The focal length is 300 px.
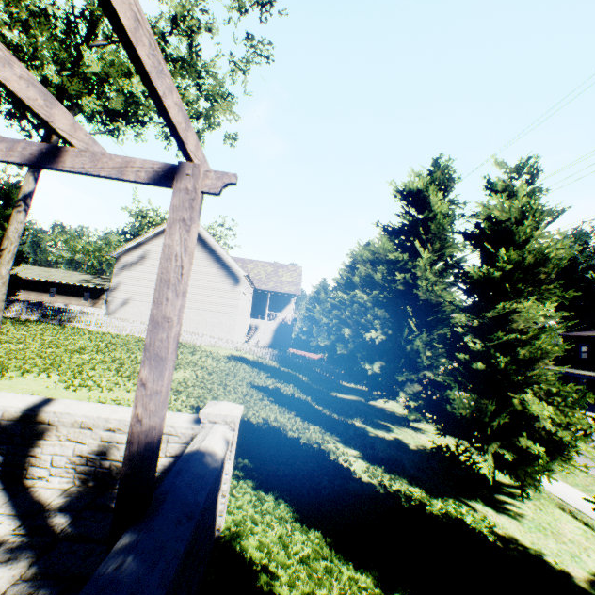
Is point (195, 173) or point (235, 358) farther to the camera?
point (235, 358)

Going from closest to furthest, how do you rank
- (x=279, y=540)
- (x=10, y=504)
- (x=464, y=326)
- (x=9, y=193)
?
1. (x=10, y=504)
2. (x=279, y=540)
3. (x=464, y=326)
4. (x=9, y=193)

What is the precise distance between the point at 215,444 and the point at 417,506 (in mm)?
5652

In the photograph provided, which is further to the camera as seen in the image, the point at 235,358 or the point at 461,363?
the point at 235,358

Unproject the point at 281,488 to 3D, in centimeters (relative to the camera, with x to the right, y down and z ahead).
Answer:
(-29, 350, 553)

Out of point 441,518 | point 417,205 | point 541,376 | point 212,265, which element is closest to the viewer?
point 441,518

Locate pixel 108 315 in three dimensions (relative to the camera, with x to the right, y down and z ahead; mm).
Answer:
(-14917, 1454, 23793)

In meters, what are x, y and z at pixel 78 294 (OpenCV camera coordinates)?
(-33.46, -0.50, 46.02)

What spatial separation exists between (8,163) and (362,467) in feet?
28.9

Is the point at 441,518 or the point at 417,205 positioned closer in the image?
the point at 441,518

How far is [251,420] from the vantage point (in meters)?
8.73

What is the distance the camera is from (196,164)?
2.02 m

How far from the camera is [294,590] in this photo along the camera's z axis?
3.22m

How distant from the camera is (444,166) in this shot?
1284 cm

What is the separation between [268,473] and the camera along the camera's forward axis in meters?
5.85

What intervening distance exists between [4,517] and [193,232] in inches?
126

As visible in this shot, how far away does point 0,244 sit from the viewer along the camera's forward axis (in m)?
26.3

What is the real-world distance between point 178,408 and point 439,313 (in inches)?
430

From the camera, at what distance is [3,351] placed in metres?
9.76

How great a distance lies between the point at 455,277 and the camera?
894cm

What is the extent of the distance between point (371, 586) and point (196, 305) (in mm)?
22735

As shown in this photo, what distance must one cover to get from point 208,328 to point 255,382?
38.4 ft

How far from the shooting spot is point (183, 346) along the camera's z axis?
19279mm
